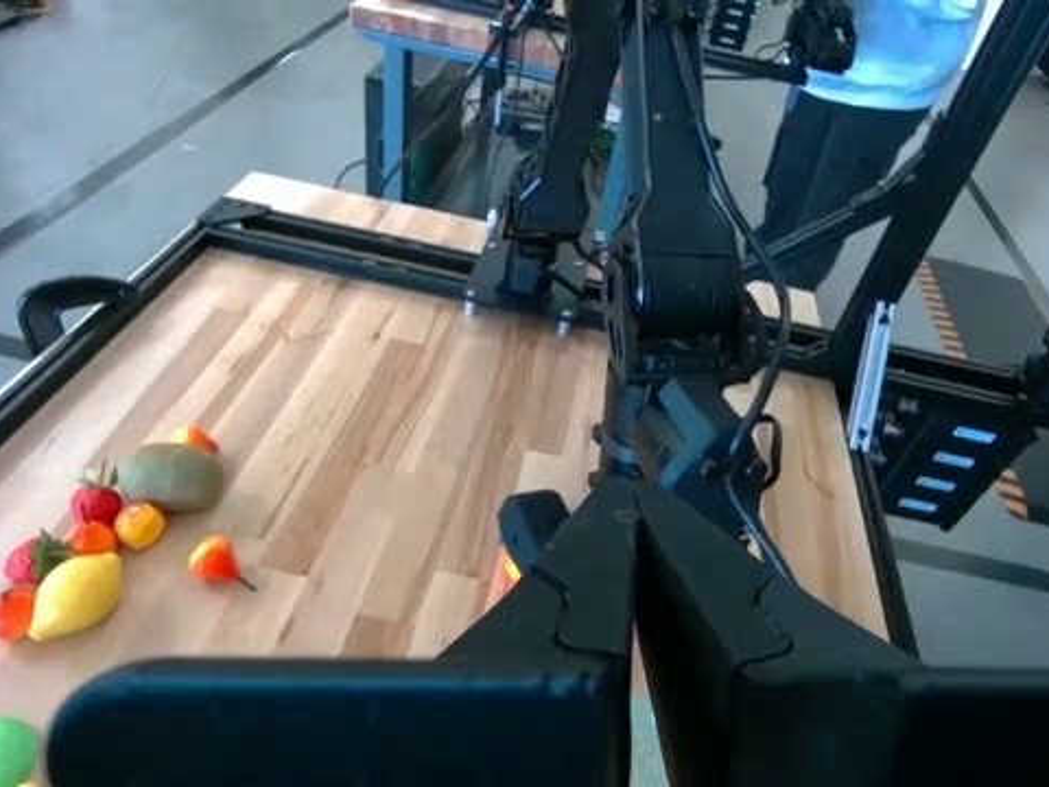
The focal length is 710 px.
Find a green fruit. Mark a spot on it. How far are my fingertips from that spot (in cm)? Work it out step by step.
Where the fingertips would meet: pixel (625, 523), depth ≈ 11.0 cm
Green fruit: pixel (173, 471), depth ≈ 51.7 cm
Ahead = object depth − fingertip depth = 51.7 − 11.0 = 40.7 cm
Right of the fingertips ≈ -29.3 cm
Down from the fingertips ≈ 3.4 cm
Distance = √(ahead² + right² + down²) = √(40.7² + (-29.3)² + 3.4²) = 50.3 cm
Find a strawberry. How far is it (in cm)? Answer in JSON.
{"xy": [42, 554], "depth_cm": 46.4}
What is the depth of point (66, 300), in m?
0.654
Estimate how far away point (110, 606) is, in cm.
46.3
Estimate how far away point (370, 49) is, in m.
3.758
